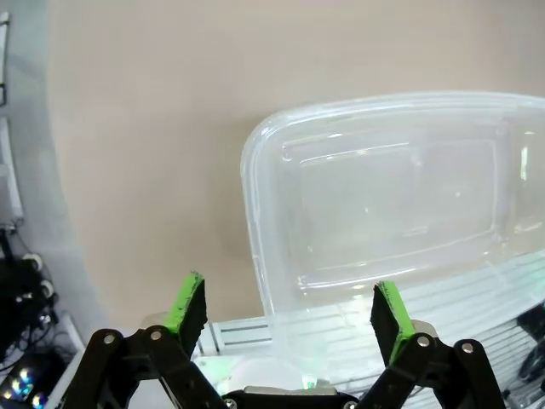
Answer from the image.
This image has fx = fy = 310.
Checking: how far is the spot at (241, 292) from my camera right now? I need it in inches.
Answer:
The depth is 12.4 inches.
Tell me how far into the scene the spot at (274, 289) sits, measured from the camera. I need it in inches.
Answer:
Roughly 12.5 inches from the viewpoint.
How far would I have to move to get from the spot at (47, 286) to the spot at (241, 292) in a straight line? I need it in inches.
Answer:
Close to 54.8 inches.
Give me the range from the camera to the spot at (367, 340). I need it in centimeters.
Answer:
Close to 34.4 centimeters.
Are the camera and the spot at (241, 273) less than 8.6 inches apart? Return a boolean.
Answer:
False
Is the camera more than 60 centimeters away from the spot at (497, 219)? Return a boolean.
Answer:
False
